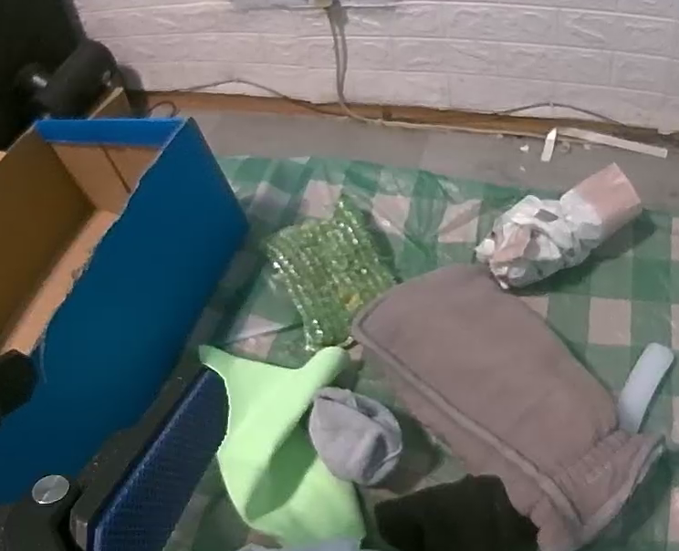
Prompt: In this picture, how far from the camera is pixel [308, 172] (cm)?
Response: Somewhere near 47.2 centimetres.

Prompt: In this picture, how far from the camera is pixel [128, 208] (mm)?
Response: Pixel [128, 208] sits about 330 millimetres away.

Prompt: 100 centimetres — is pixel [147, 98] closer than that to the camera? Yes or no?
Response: No.

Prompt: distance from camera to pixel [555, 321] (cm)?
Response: Close to 36.2 centimetres.

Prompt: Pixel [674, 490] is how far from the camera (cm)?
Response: About 27.7 centimetres.

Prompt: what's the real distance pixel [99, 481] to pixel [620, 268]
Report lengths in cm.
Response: Just about 37.4 centimetres.

